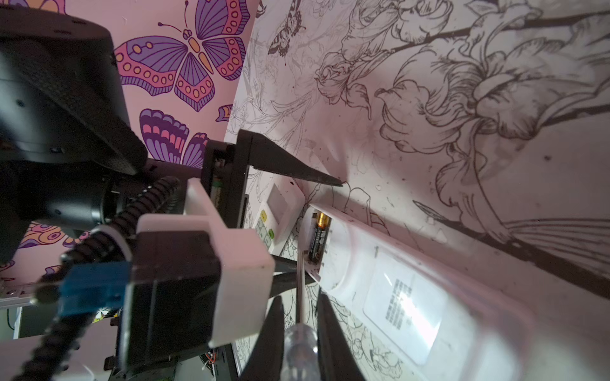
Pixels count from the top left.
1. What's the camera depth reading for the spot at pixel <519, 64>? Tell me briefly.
Looks like 10 centimetres.
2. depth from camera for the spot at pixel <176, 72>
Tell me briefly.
About 42 centimetres.
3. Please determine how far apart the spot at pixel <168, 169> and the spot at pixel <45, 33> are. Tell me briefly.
Straight line: 8 centimetres.
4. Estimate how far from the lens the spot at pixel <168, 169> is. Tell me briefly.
Around 15 centimetres.
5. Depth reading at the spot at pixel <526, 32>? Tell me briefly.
Roughly 10 centimetres from the viewpoint.
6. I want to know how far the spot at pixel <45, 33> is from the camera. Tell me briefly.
Roughly 10 centimetres.
